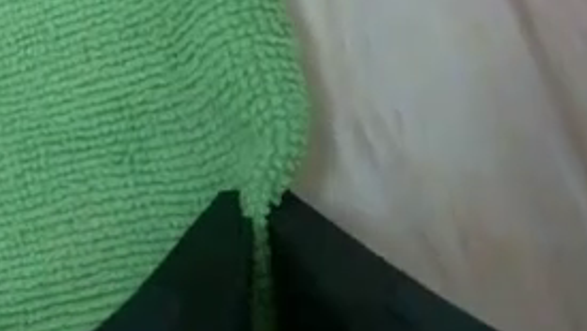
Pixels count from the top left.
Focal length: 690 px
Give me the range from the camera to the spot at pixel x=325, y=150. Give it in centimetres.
The camera is 10.4 centimetres from the spot at pixel x=325, y=150.
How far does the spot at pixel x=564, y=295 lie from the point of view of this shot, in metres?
0.098 metres, roughly.
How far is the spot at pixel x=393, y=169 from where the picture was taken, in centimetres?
It's roughly 10.2 centimetres from the lens.
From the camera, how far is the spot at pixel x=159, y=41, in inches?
4.4 inches from the camera.
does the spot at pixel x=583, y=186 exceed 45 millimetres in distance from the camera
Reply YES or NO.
YES
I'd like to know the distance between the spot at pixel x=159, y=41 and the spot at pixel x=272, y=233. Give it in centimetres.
My estimate is 4.0 centimetres.
